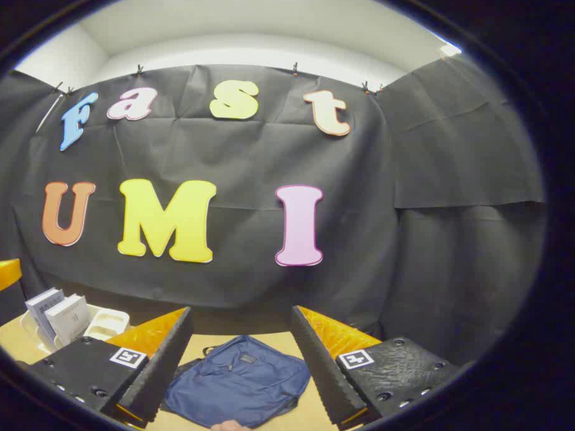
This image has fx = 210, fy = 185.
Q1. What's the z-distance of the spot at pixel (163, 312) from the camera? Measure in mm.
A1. Estimated at 528 millimeters.

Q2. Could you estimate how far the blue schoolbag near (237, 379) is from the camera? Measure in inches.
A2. It's about 13.1 inches away.

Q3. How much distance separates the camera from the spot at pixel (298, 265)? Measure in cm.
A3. I'd estimate 61.9 centimeters.

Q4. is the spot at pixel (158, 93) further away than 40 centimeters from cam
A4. Yes.

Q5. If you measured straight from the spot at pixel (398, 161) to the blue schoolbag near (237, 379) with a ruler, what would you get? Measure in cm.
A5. Best guess: 93.7 centimeters.

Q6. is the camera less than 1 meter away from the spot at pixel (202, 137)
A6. Yes.

